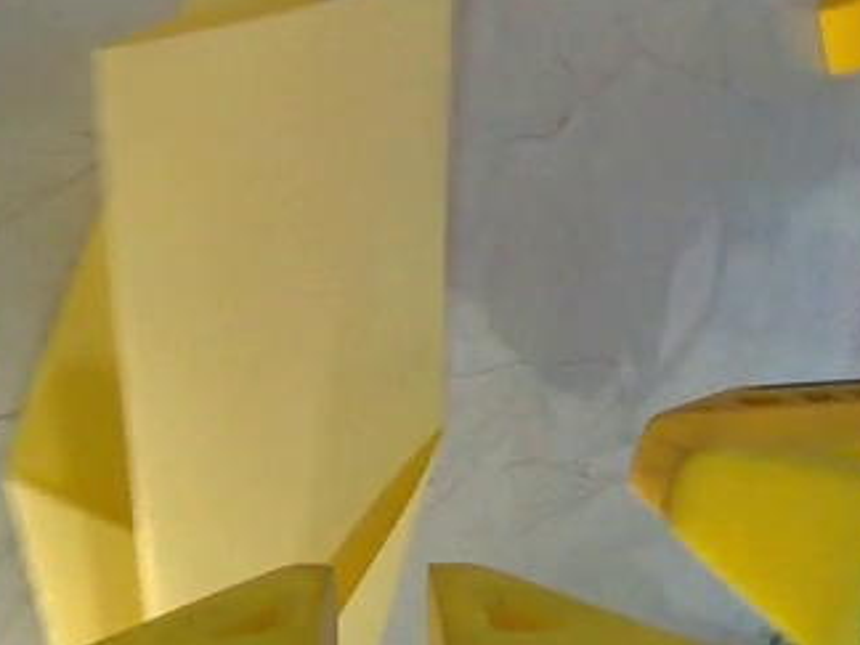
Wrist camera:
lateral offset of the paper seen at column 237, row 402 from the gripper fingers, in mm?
21 millimeters to the left or so.
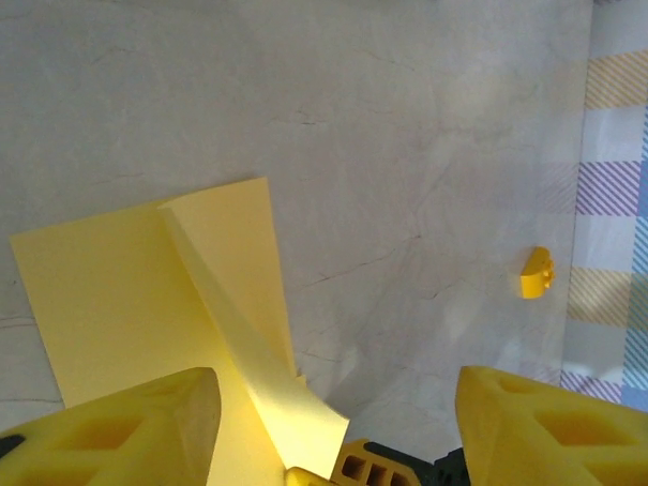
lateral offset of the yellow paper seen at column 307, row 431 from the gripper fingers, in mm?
12 millimeters to the left or so.
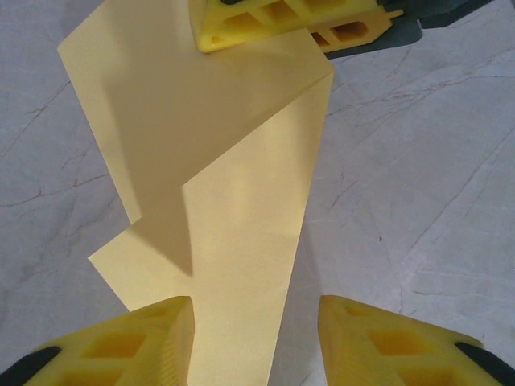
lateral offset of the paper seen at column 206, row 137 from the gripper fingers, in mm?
16 millimeters to the left or so.
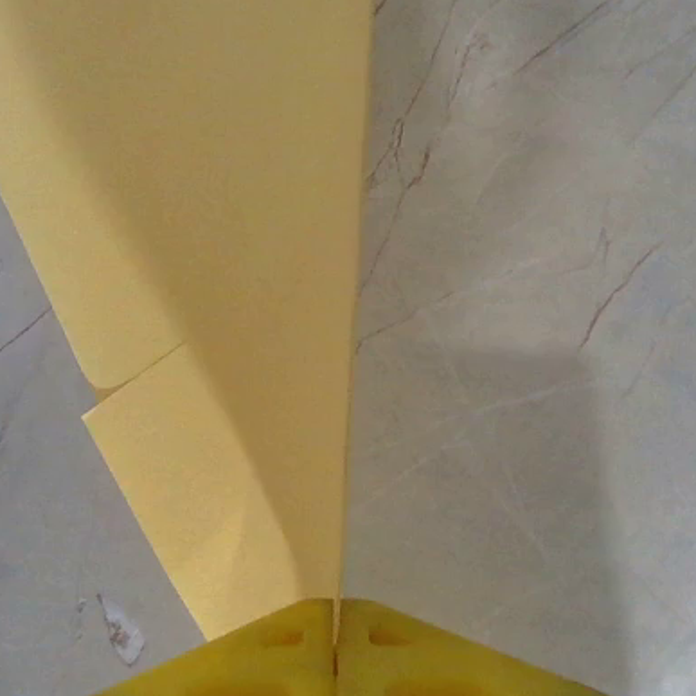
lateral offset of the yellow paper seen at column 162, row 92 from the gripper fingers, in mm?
27 millimeters to the left or so.
